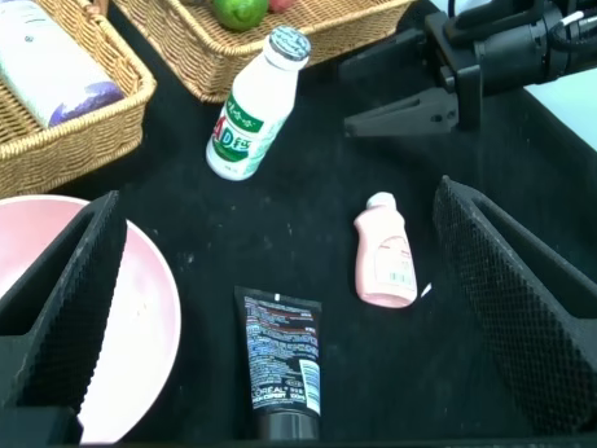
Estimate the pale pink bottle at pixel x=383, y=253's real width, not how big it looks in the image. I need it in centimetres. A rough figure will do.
5 cm.
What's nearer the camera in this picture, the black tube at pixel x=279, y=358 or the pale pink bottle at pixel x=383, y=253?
The black tube.
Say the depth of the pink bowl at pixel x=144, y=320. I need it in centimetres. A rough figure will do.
27 cm.
